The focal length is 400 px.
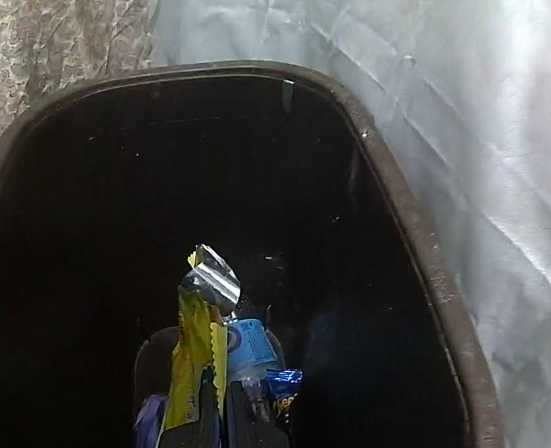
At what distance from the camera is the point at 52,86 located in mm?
619

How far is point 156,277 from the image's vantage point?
36.0cm

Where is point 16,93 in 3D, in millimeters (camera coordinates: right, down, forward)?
(-424, -243, 561)

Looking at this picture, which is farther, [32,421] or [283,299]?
[283,299]

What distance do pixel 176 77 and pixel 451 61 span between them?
167 millimetres

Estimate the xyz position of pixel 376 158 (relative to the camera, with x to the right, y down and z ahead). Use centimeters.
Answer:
(4.7, -3.1, 18.4)

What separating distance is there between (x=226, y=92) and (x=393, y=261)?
0.524 ft

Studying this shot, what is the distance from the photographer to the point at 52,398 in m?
0.204

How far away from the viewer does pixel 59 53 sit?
1.938ft

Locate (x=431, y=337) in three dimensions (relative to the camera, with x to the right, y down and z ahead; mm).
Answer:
(55, 37, 128)

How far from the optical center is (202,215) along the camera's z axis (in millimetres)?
328

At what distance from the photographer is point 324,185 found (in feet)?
0.798

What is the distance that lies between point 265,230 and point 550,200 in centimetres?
23.4

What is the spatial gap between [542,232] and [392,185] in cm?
6.9

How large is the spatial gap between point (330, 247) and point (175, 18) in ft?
1.194

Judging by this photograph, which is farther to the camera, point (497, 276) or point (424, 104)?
point (424, 104)

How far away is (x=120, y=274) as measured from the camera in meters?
0.337

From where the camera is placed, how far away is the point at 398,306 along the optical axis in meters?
0.155

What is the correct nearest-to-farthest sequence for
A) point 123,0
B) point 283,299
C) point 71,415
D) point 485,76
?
point 485,76 → point 71,415 → point 283,299 → point 123,0

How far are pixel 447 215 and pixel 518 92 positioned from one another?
6.9cm

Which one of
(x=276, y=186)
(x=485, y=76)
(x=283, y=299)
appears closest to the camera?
(x=485, y=76)

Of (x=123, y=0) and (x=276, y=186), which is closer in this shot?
(x=276, y=186)

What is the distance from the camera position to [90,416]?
0.251 metres
